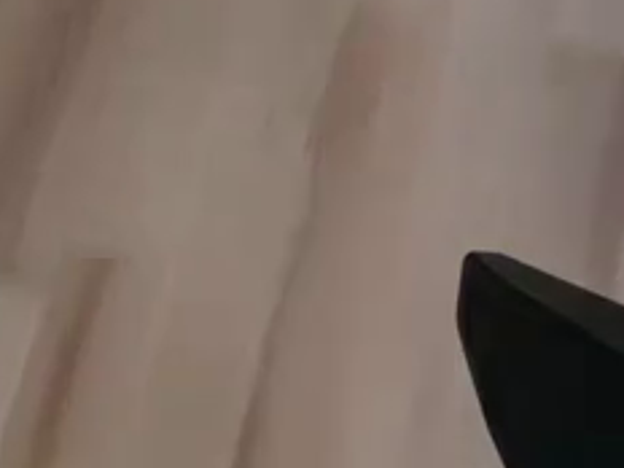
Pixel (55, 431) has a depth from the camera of 35.0 centimetres.
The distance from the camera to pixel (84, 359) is 35.7 centimetres.
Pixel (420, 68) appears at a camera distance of 40.8 centimetres.
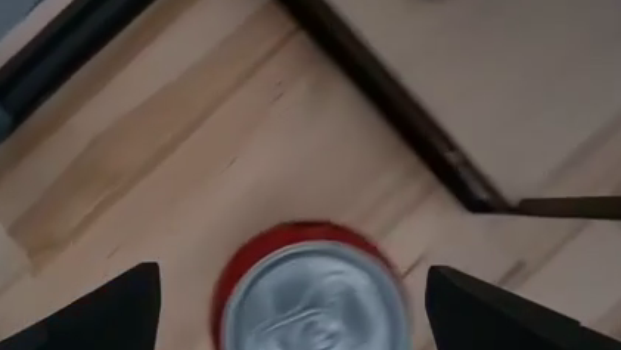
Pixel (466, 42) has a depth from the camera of 22.4 centimetres.
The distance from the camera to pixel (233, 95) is 25.6 centimetres.
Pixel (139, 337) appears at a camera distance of 8.4 centimetres.
